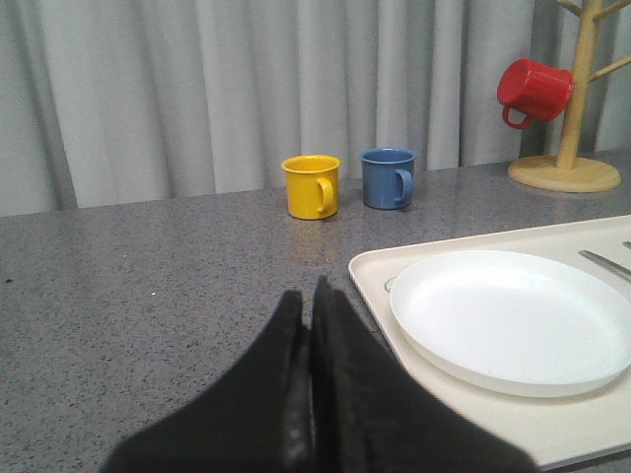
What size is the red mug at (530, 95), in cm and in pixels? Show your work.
Real span ≈ 10.1 cm
Opposite edges: (498, 85), (565, 106)
Span in pixels = sqrt((565 - 498)^2 + (106 - 85)^2) = 70 px
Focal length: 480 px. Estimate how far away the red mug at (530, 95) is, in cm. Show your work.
Distance from the camera = focal length * real span / span in pixels = 480 * 10.1 / 70 = 69.3 cm
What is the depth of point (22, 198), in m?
0.694
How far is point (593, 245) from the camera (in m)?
0.526
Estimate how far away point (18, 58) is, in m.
0.638
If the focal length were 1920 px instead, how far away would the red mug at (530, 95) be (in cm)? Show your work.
Distance from the camera = focal length * real span / span in pixels = 1920 * 10.1 / 70 = 277.0 cm
